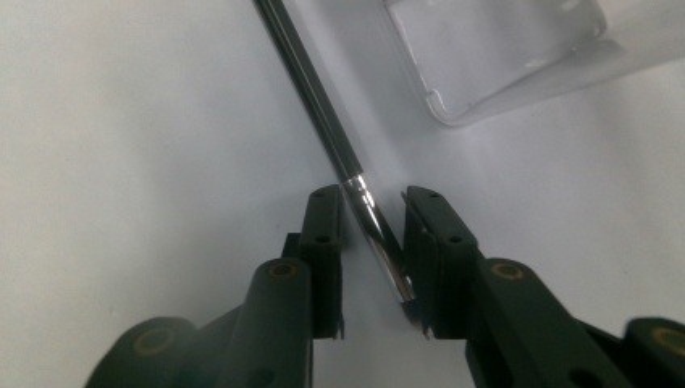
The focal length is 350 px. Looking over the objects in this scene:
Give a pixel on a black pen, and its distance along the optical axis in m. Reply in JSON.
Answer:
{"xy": [323, 104], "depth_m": 0.104}

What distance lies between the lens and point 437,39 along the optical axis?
10.3 cm

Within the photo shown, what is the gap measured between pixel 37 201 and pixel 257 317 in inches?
3.99

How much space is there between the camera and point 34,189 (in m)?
0.110

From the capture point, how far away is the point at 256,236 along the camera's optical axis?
0.362 feet

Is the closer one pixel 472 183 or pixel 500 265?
pixel 500 265

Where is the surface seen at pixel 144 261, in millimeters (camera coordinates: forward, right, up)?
(111, -63, -22)

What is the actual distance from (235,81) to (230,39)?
0.041 ft

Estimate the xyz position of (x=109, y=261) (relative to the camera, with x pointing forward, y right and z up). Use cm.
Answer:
(11.2, -7.5, -2.2)

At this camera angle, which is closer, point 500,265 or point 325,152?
point 500,265

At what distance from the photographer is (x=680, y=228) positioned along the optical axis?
10.8cm

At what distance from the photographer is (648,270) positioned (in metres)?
0.110

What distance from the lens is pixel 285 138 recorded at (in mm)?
108

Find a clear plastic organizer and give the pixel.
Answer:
(501, 55)

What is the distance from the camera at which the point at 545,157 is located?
10.7 cm

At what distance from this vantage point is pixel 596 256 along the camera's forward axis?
0.109m

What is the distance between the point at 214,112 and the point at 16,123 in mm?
62

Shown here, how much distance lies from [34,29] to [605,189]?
181mm
